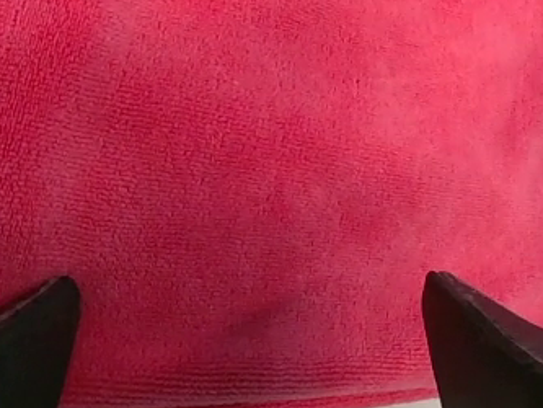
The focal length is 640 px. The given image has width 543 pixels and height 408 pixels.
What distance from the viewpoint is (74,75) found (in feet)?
0.48

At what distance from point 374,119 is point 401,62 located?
2.3 centimetres

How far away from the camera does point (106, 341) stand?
14.9 centimetres

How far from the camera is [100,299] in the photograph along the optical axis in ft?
0.49

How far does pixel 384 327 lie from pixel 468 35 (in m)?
0.10

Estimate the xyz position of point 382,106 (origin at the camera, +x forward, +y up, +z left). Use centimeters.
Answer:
(19.1, 2.9, -3.4)

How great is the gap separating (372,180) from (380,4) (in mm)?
57

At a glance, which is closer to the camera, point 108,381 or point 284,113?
point 108,381

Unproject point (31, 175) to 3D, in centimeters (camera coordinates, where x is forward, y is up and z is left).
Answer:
(14.1, 0.6, 5.3)

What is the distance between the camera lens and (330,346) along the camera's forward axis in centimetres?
18.0

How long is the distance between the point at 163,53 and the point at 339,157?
2.27 inches

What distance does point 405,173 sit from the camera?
0.632ft

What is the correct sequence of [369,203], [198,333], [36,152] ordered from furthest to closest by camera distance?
1. [369,203]
2. [198,333]
3. [36,152]

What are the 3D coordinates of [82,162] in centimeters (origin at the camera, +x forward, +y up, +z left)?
(14.7, 1.0, 4.3)

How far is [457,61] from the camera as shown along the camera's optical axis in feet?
0.69

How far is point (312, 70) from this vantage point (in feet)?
0.59

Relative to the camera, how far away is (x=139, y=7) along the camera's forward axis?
153 millimetres

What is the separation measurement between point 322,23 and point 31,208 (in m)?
0.10

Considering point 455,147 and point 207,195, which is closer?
point 207,195

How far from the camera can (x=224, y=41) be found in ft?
0.54

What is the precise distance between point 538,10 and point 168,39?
0.15 metres

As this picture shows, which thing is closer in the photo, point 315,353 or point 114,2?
point 114,2

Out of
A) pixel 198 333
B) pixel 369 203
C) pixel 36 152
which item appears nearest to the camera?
pixel 36 152
